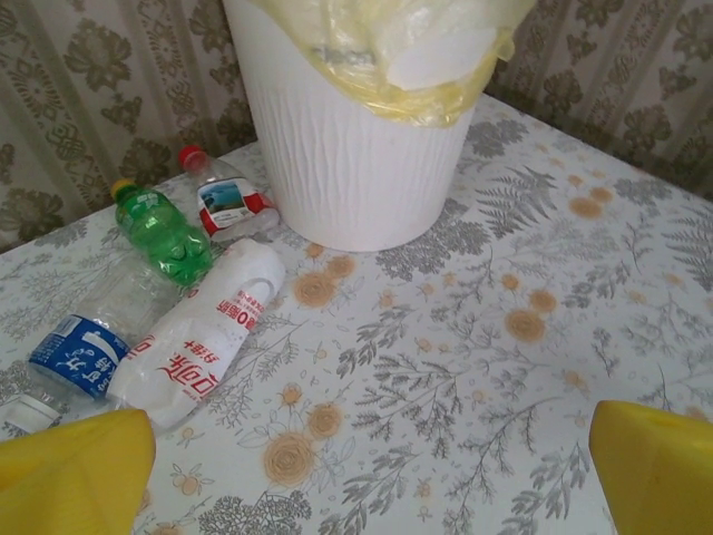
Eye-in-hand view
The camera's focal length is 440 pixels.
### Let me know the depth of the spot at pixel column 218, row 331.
37.9 centimeters

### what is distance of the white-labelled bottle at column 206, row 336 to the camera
37.3 centimeters

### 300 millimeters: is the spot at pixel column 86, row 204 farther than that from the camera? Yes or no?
yes

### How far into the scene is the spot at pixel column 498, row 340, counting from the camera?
42.8 centimeters

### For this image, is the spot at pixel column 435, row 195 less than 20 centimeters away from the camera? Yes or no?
no

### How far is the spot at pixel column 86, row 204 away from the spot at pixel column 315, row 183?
31.9 centimeters

